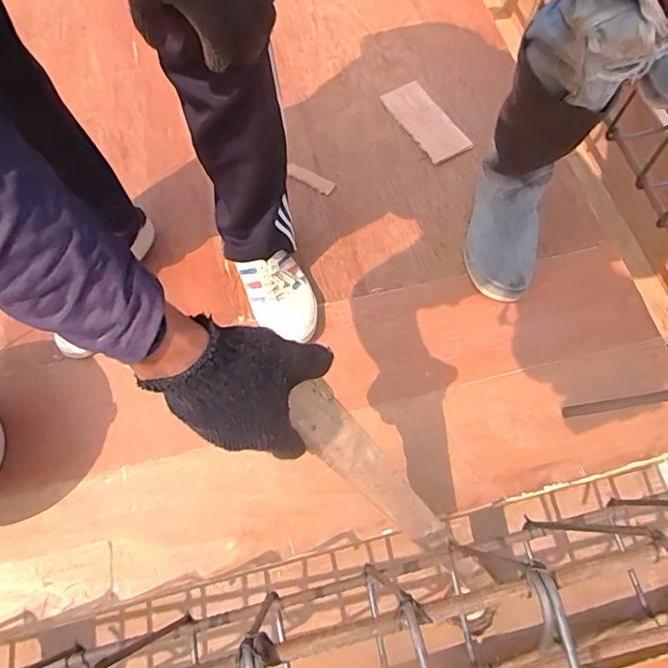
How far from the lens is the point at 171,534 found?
0.64 m

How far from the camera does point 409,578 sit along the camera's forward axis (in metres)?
0.83

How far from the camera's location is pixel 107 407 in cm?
70.5

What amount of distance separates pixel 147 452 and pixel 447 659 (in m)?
0.54

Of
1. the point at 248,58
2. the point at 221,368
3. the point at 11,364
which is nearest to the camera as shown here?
the point at 221,368

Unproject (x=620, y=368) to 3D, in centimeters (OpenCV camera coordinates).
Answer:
(41.8, 5.1, 73.1)

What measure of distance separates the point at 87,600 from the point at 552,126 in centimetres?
77.9

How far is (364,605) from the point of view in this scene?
2.619ft

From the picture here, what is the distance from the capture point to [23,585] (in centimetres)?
62.3

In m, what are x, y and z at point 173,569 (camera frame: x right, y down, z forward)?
(-0.199, 0.292, 0.619)

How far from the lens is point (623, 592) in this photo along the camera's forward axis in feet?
2.61

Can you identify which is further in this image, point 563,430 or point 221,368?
point 563,430

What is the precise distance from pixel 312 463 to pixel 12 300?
18.25 inches

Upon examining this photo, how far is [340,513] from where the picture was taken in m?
0.64

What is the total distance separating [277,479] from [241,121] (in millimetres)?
443

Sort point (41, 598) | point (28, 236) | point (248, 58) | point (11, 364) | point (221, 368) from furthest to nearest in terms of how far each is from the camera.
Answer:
point (11, 364) > point (41, 598) > point (248, 58) > point (221, 368) > point (28, 236)

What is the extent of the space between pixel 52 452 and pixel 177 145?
0.58 m

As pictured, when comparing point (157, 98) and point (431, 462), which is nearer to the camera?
point (431, 462)

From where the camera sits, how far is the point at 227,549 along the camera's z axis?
0.63 metres

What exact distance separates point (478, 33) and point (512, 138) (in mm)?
601

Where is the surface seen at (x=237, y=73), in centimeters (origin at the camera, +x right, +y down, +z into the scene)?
(-9.8, -26.6, 50.9)

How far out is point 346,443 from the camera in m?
0.47

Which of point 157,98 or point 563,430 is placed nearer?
point 563,430
